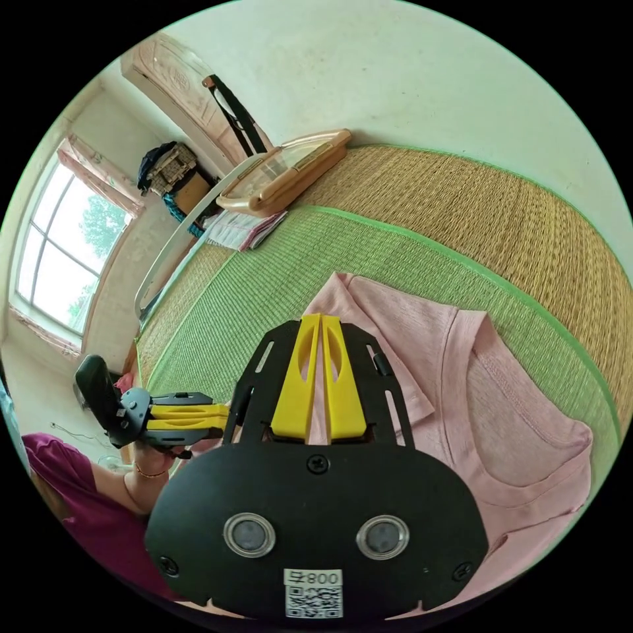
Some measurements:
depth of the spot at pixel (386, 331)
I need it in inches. The spot at pixel (386, 331) sits about 7.8in away.
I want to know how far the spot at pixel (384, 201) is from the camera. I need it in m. The spot at pixel (384, 201) sits about 0.278m away.
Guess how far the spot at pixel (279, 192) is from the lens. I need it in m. 0.351m or so.
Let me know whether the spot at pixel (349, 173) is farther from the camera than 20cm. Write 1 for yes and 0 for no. 1
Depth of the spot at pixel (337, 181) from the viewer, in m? 0.364m or so.
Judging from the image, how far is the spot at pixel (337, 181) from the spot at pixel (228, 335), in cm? approx 42.1cm
